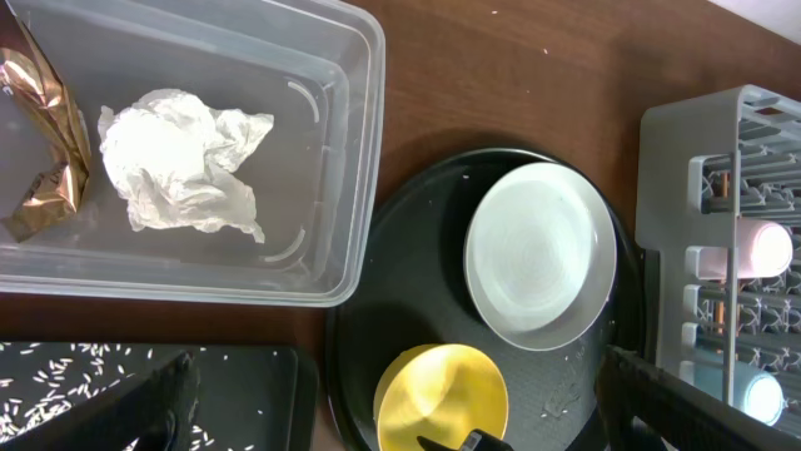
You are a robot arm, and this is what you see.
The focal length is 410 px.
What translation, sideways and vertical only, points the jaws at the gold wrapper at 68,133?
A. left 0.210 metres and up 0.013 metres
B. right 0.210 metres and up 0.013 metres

A

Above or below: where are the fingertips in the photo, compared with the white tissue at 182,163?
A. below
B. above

A

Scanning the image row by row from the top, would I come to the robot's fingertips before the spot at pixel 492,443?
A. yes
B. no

A

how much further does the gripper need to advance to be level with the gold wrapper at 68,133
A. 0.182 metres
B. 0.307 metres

A

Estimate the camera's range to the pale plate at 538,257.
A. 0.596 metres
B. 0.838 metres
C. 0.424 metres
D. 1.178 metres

C

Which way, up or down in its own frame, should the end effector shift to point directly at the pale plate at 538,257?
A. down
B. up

A

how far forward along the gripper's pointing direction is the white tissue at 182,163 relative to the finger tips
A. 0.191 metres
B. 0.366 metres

A

